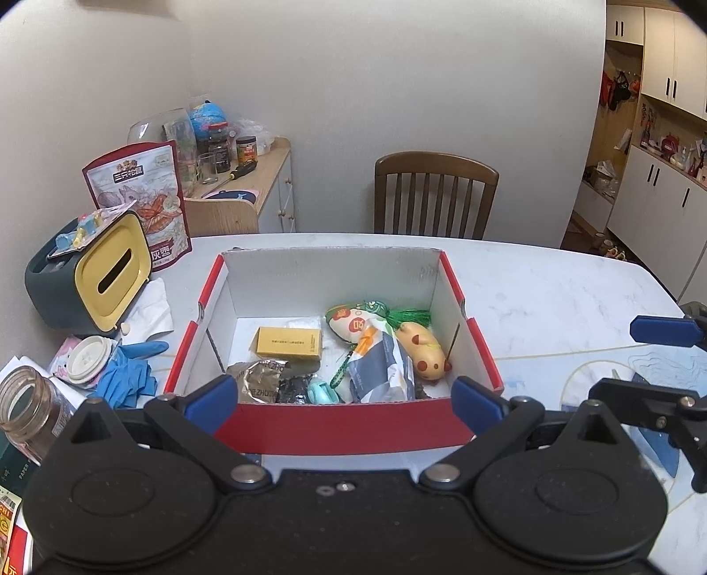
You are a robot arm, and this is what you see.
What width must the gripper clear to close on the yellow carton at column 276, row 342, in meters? 0.03 meters
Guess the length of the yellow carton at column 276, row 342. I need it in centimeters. 7 centimeters
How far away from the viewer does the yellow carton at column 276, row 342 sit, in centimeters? 35 centimeters
